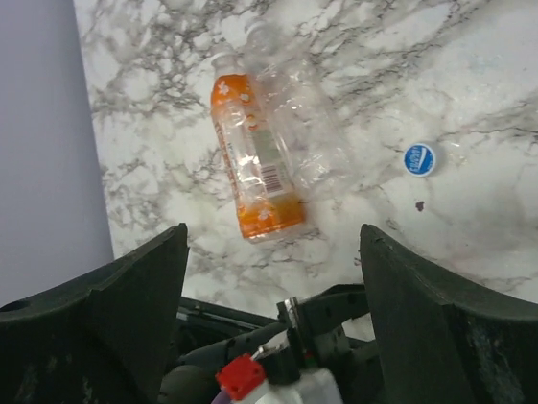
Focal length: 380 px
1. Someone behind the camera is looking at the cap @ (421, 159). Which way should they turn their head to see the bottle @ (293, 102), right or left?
Left
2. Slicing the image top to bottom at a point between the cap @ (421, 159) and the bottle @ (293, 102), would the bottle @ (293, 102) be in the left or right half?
Left
